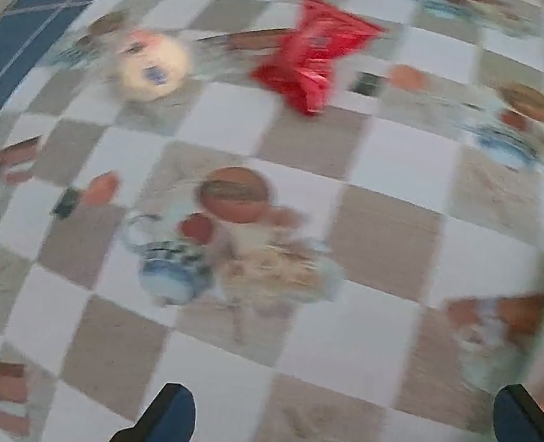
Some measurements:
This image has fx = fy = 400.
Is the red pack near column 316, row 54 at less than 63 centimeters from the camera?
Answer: yes
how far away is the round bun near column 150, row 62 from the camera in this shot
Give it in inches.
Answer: Somewhere near 10.8 inches.
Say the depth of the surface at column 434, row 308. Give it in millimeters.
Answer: Estimated at 205 millimeters.
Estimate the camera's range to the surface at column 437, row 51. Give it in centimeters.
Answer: The depth is 29.6 centimeters.
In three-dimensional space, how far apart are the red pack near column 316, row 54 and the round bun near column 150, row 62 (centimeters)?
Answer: About 12.3 centimeters.
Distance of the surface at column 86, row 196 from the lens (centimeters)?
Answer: About 27.5 centimeters from the camera.
